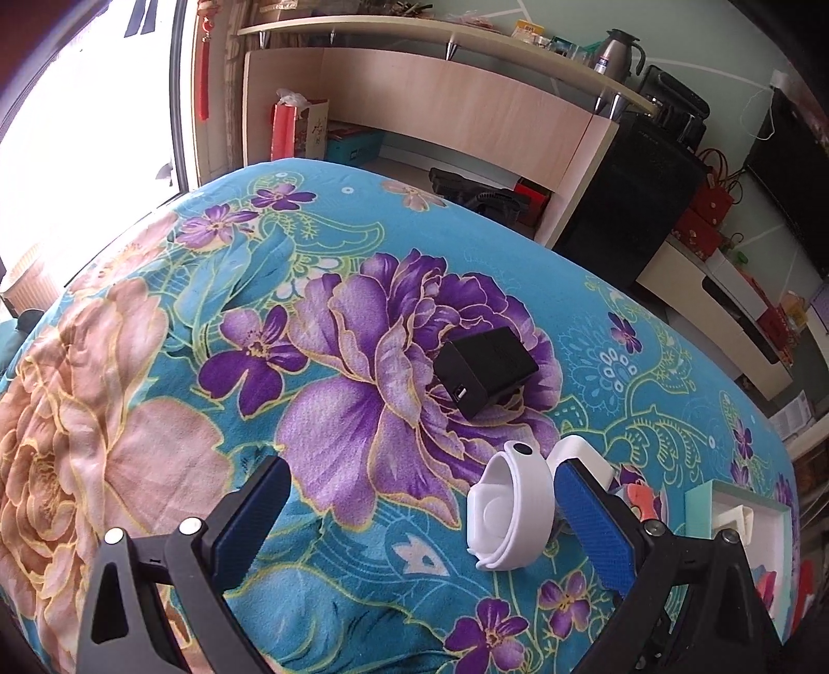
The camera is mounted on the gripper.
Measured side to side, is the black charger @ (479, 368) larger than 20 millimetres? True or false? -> True
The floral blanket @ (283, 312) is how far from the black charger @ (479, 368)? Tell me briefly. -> Roughly 126 millimetres.
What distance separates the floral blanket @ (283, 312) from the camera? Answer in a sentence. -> I'd say 189 millimetres.
